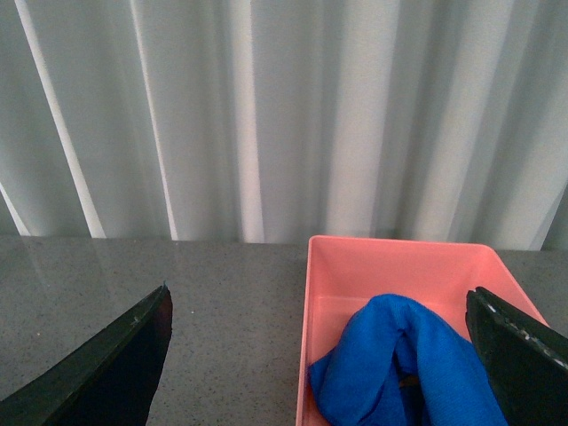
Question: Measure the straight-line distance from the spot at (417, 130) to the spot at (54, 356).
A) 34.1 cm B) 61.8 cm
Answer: B)

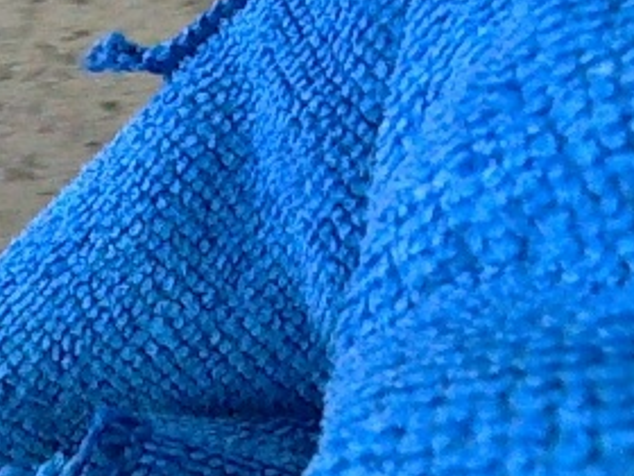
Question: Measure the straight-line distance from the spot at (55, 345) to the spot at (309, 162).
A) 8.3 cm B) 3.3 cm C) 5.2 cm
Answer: B)

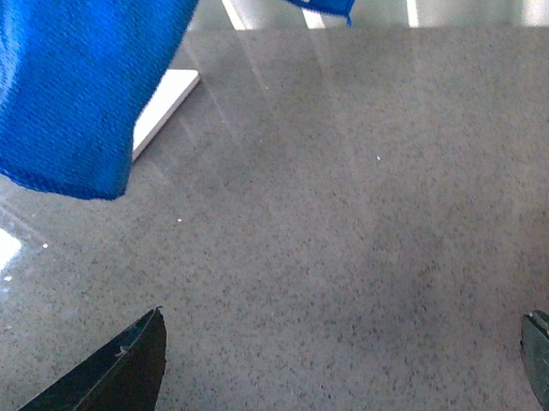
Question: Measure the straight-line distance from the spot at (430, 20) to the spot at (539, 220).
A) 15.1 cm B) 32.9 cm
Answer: B)

